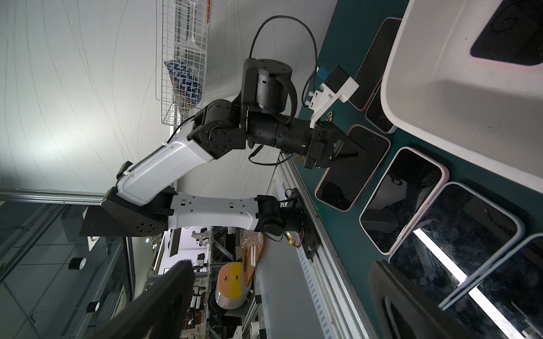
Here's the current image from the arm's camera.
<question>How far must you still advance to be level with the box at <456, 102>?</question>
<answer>18.2 centimeters</answer>
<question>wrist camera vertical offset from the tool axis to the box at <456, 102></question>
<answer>4.8 centimeters up</answer>
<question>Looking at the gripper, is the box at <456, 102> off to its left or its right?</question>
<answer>right</answer>
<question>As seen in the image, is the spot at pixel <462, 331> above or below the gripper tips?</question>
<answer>below</answer>
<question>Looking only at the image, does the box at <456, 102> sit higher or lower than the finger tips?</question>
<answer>higher</answer>
